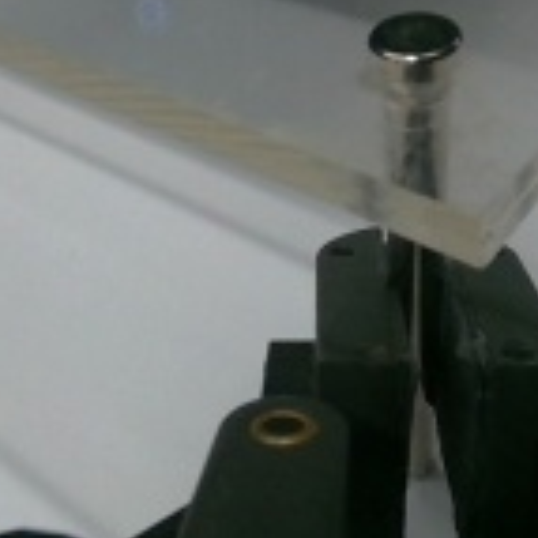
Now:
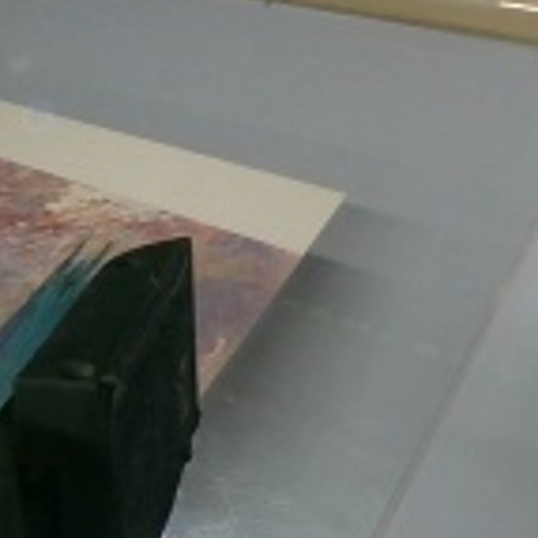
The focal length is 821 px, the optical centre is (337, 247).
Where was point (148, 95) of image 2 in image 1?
out of view
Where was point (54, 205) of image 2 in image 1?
out of view
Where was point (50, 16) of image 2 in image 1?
out of view
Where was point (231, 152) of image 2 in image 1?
out of view
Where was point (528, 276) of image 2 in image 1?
out of view
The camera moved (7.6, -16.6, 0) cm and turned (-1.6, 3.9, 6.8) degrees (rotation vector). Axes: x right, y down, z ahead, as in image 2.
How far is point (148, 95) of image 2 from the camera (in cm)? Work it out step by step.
Same point in image 1: out of view, so can't triangulate
Estimated depth ≈ 28.4 cm
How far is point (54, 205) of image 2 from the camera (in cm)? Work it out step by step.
Same point in image 1: out of view, so can't triangulate
Estimated depth ≈ 22.1 cm
